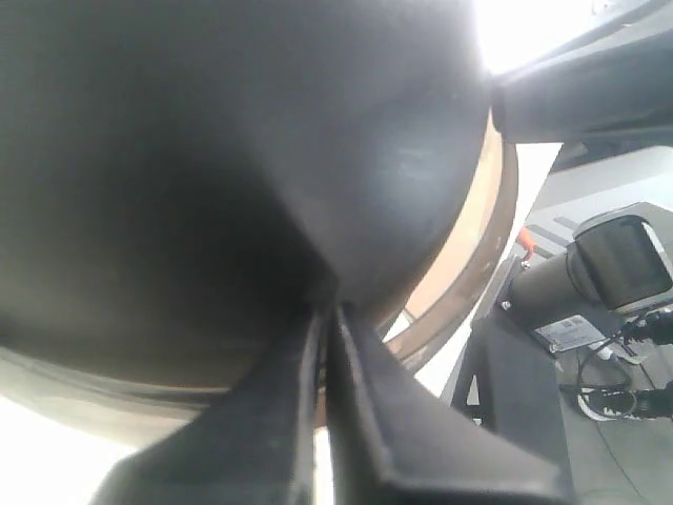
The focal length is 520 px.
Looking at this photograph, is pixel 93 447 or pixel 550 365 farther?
pixel 550 365

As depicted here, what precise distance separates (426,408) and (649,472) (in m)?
2.046

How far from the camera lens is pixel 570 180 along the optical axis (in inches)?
51.73

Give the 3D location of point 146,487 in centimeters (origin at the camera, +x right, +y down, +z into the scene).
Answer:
(-1.8, 2.4, 5.0)

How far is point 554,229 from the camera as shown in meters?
1.349

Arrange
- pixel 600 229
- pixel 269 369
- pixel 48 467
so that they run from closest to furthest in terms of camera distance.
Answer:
pixel 269 369, pixel 48 467, pixel 600 229

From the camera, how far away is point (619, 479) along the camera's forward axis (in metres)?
1.623

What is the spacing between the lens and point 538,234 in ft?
4.527

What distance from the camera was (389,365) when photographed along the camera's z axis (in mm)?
89

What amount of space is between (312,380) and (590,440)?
1862 mm

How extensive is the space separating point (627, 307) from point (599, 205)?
889 mm

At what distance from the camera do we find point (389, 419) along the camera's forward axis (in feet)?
0.233

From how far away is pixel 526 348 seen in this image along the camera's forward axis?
0.572 m

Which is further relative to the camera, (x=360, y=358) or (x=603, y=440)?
(x=603, y=440)

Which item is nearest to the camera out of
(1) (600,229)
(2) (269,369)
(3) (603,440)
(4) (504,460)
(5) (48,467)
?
(4) (504,460)

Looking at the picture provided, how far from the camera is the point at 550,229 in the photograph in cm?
135.5

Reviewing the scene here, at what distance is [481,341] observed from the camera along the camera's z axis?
562 mm

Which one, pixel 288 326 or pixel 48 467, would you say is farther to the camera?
pixel 48 467

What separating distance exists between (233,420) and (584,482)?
1829 millimetres

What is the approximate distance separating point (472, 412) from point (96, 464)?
0.370 metres

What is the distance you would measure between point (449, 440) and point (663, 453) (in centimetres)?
213.3

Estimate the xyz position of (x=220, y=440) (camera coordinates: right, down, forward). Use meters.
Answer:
(-0.014, 0.025, 0.063)

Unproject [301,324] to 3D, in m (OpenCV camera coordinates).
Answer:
(-0.007, 0.019, 0.104)
